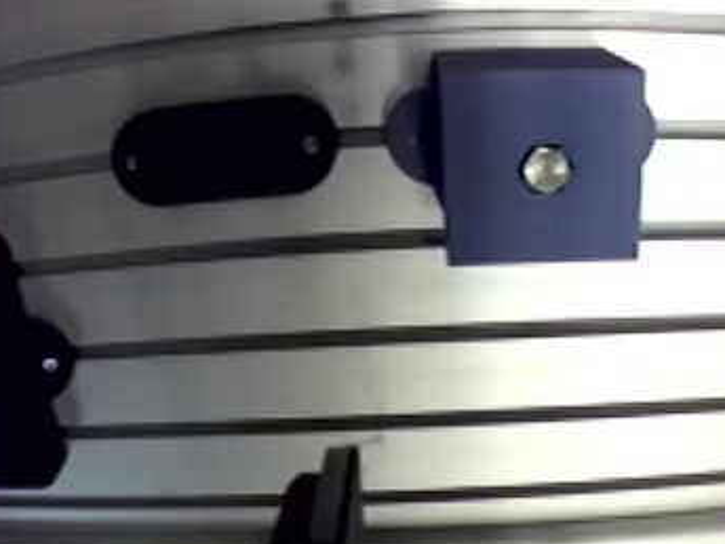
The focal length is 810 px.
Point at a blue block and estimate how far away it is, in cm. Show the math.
Pixel: (527, 100)
Endpoints: (438, 158), (647, 152)
Size in the image = √((647 − 438)² + (158 − 152)²) = 209 px
Physical size ≈ 7.7 cm
Depth = focal length × physical size / size in the image = 810 × 7.7 / 209 = 29.8 cm
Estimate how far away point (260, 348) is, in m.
0.403
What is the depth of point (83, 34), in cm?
32.1
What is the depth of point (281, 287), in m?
0.386
